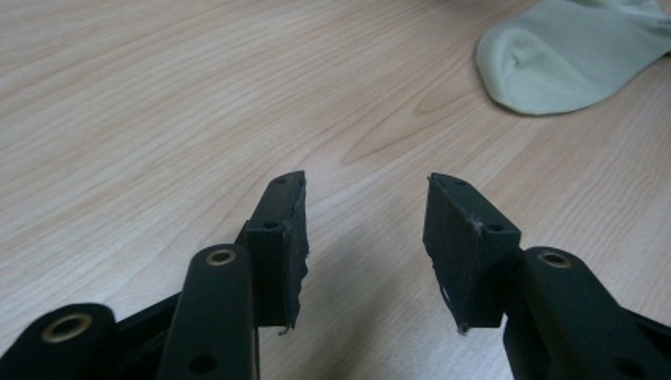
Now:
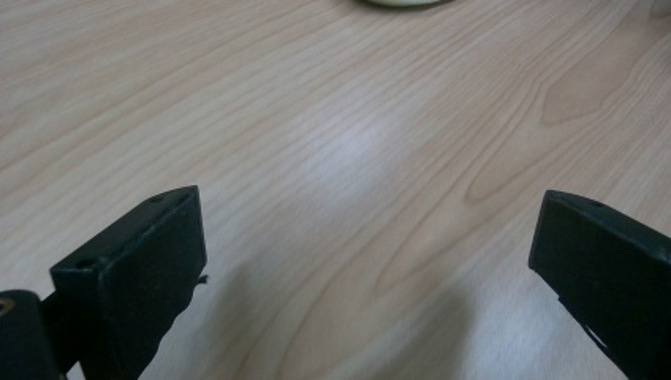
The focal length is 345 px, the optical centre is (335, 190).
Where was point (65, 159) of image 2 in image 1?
[103, 70]
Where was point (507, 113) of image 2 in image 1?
[452, 59]
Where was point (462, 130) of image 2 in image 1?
[416, 68]
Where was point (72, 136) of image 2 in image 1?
[107, 57]
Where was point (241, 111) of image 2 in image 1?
[242, 47]
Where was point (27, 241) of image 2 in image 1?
[75, 120]
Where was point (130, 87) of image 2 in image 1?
[154, 28]
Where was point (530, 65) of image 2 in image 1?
[473, 30]
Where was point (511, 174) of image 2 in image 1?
[452, 98]
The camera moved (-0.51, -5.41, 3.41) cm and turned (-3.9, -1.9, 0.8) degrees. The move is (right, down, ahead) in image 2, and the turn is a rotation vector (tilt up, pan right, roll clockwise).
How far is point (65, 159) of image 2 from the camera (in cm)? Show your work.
In image 1: (103, 70)
Lens distortion: small
Without the rotation = (103, 70) rotated by (3.9, 1.9, -0.8) degrees = (112, 49)
Parallax in y = 49 − 159 = -110 px
Pixels from centre = 49 − 190 = -141 px
Depth = (focal length × move down − pixels from centre × move ahead) / parallax = (345 × (-5.41) − (-141) × 3.41) / (-110) = (-1866.45 − (-480.81)) / (-110) = -1385.64 / (-110) = 12.6 cm
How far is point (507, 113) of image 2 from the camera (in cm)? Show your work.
In image 1: (452, 59)
Lens distortion: small
Without the rotation = (452, 59) rotated by (3.9, 1.9, -0.8) degrees = (466, 28)
Parallax in y = 28 − 113 = -85 px
Pixels from centre = 28 − 190 = -162 px
Depth = (focal length × move down − pixels from centre × move ahead) / parallax = (345 × (-5.41) − (-162) × 3.41) / (-85) = (-1866.45 − (-552.42)) / (-85) = -1314.03 / (-85) = 15.5 cm
